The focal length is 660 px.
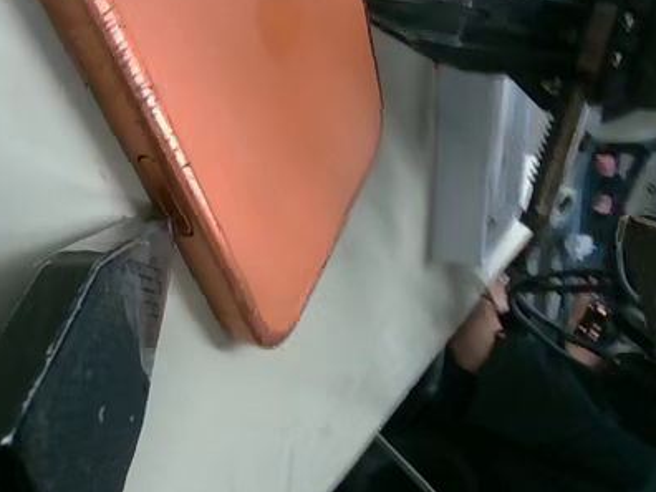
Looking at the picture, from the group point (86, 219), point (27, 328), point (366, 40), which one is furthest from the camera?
point (366, 40)

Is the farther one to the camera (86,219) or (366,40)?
(366,40)

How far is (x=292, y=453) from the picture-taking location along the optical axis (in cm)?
15.7

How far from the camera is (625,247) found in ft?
0.337

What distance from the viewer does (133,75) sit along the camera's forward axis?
0.082m

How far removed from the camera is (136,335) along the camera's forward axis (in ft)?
0.259

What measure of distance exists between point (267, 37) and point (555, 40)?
9.6 cm

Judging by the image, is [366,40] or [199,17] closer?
[199,17]

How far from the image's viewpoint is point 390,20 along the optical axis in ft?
0.509

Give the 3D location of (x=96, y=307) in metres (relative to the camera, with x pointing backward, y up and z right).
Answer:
(-0.069, -0.006, -0.024)

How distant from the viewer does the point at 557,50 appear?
0.566ft

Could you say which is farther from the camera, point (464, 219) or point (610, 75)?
point (464, 219)

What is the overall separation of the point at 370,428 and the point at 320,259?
91mm

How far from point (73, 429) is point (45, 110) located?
0.130 ft

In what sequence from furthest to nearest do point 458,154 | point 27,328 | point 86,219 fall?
1. point 458,154
2. point 86,219
3. point 27,328

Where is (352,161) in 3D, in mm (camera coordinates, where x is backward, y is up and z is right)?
(-162, 21, 6)

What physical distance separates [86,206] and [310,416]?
0.092 meters

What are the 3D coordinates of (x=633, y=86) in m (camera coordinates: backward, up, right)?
(-0.176, 0.044, 0.084)

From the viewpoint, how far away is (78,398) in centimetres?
6.6

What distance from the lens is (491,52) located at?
16.3cm

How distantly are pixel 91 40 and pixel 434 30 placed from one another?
97mm

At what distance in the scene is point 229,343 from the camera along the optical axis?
0.405 feet

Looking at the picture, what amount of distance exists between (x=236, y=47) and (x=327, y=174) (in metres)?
0.049
